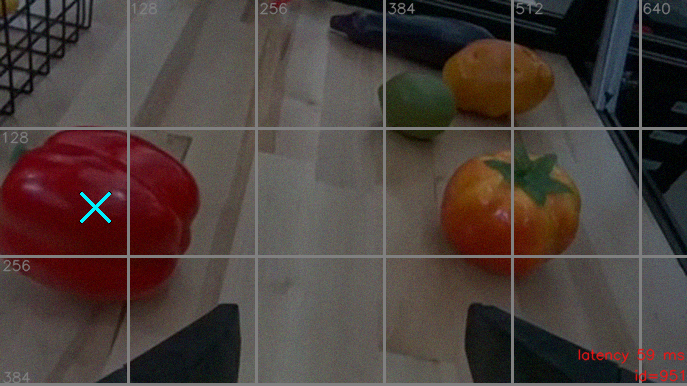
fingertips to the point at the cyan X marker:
14 cm
